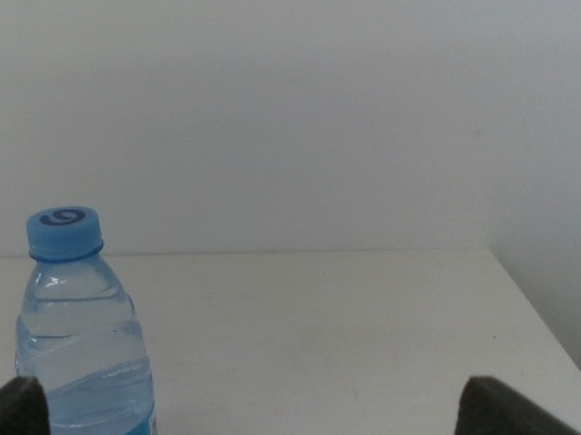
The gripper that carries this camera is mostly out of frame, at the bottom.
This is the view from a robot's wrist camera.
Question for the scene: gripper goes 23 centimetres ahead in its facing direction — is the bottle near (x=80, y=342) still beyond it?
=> No
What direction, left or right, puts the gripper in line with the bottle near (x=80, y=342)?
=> Left
